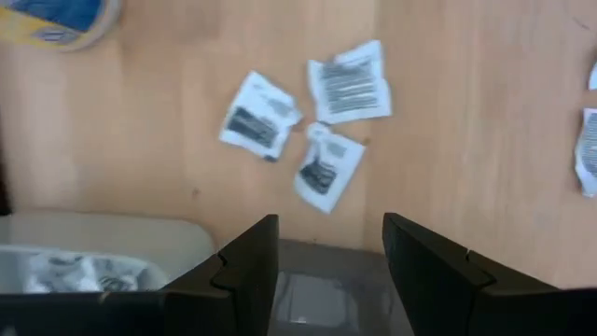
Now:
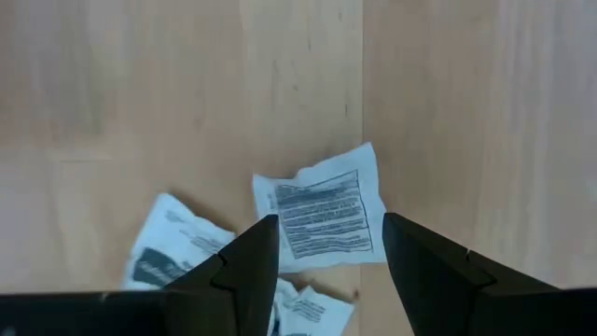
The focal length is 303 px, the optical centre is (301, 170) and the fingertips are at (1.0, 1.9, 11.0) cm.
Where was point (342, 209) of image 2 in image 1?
[361, 79]
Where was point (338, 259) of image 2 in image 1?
[357, 115]
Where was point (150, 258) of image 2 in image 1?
[241, 113]
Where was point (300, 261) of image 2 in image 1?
[333, 116]
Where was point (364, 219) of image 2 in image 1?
[374, 85]
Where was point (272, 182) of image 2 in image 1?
[319, 65]
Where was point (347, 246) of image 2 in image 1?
[363, 104]
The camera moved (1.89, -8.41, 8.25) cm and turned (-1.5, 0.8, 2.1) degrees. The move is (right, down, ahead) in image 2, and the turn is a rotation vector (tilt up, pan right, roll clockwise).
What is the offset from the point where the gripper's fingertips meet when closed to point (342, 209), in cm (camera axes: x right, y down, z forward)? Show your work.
Same point in image 1: (361, 79)
Lens distortion: small
Corrected for the turn = (361, 79) rotated by (1.5, -0.8, -2.1) degrees = (354, 68)
Parallax in y = 68 − 209 = -141 px
Pixels from centre = 68 − 170 = -102 px
Depth = (focal length × move down − pixels from centre × move ahead) ÷ parallax = (303 × (-8.41) − (-102) × 8.25) ÷ (-141) = (-2548.23 − (-841.5)) ÷ (-141) = -1706.73 ÷ (-141) = 12.1 cm
Right of the camera = (x − centre x) × depth ÷ focal length = (342 − 301) × 12.1 ÷ 303 = 1.6 cm
Down from the camera = (y − centre y) × depth ÷ focal length = (209 − 170) × 12.1 ÷ 303 = 1.6 cm
From the fingertips = (right, down, depth) − fingertips = (1.6, 1.6, 12.1) − (1.0, 1.9, 11.0) = (0.6, -0.3, 1.1) cm
Is that point where the fingertips would close? maybe
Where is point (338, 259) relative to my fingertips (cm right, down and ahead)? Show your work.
Same point in image 1: (357, 115)
Lens distortion: small
Corrected for the turn = (357, 115) rotated by (1.5, -0.8, -2.1) degrees = (351, 105)
Parallax in y = 105 − 259 = -154 px
Pixels from centre = 105 − 170 = -65 px
Depth = (focal length × move down − pixels from centre × move ahead) ÷ parallax = (303 × (-8.41) − (-65) × 8.25) ÷ (-154) = (-2548.23 − (-536.25)) ÷ (-154) = -2011.98 ÷ (-154) = 13.1 cm
Right of the camera = (x − centre x) × depth ÷ focal length = (338 − 301) × 13.1 ÷ 303 = 1.6 cm
Down from the camera = (y − centre y) × depth ÷ focal length = (259 − 170) × 13.1 ÷ 303 = 3.8 cm
From the fingertips = (right, down, depth) − fingertips = (1.6, 3.8, 13.1) − (1.0, 1.9, 11.0) = (0.6, 1.9, 2.1) cm
Is that point where the fingertips would close? no
